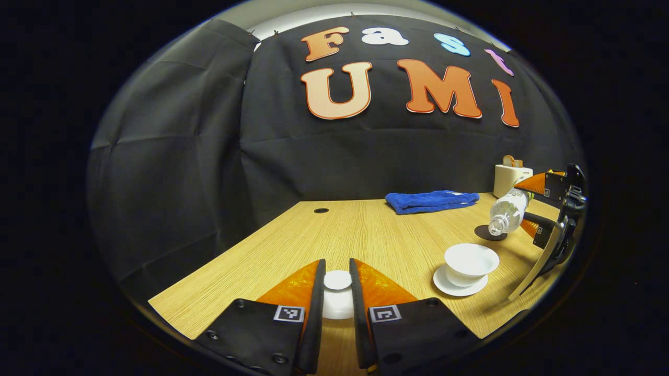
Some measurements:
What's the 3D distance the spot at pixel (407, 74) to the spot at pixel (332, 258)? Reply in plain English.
The direct distance between the spot at pixel (407, 74) and the spot at pixel (332, 258) works out to 77.1 cm.

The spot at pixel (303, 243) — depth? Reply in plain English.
The camera is separated from the spot at pixel (303, 243) by 36.1 cm.

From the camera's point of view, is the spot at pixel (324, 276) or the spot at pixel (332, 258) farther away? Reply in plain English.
Between the spot at pixel (324, 276) and the spot at pixel (332, 258), the one that lies farther from the camera is the spot at pixel (332, 258).

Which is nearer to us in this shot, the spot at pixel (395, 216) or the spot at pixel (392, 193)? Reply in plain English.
Measured from the camera, the closer of the spot at pixel (395, 216) and the spot at pixel (392, 193) is the spot at pixel (395, 216).

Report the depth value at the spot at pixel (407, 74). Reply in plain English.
The camera sees the spot at pixel (407, 74) at a depth of 47.1 cm.

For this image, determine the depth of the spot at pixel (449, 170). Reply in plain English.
The spot at pixel (449, 170) sits 57.3 cm from the camera.

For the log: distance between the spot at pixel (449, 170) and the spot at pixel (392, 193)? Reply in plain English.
The spot at pixel (449, 170) and the spot at pixel (392, 193) are 27.7 cm apart.

